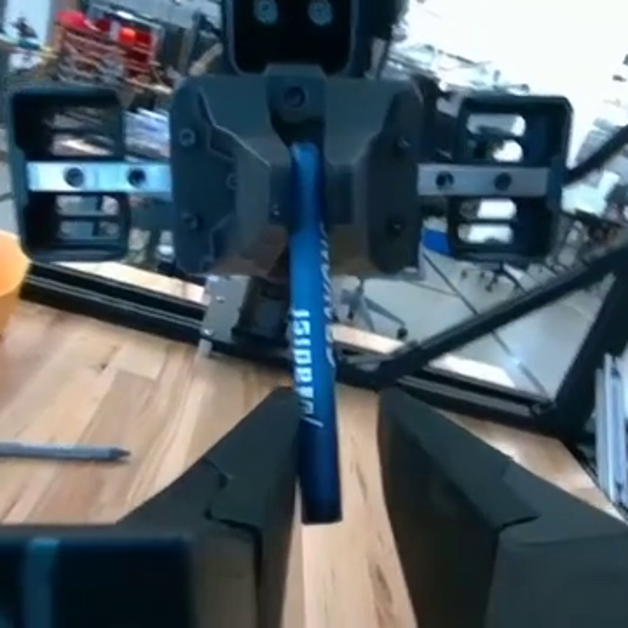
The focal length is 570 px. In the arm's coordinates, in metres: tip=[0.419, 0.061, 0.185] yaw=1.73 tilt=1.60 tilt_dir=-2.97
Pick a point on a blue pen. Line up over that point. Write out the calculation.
Blue pen: pixel (311, 332)
Spot straight below the gripper: (347, 417)
Error right in the image: about -0.011 m
Error up in the image: about 0.009 m
Image right, in the arm's axes = (cos(yaw), sin(yaw)) = (cos(1.73), sin(1.73)) = (-0.159, 0.987)
Image up, in the arm's axes = (-sin(yaw), cos(yaw)) = (-0.987, -0.159)
Move = error right * image right + error up * image up = -0.011 * (-0.159, 0.987) + 0.009 * (-0.987, -0.159) = (-0.007, -0.012) m
Target = tip + move = (0.419, 0.061) + (-0.007, -0.012) = (0.412, 0.049) m
Length of the move = sqrt((-0.007)^2 + (-0.012)^2) = 0.014 m
Lined up already (within 0.02 m)? 0.014 < 0.02, so yes
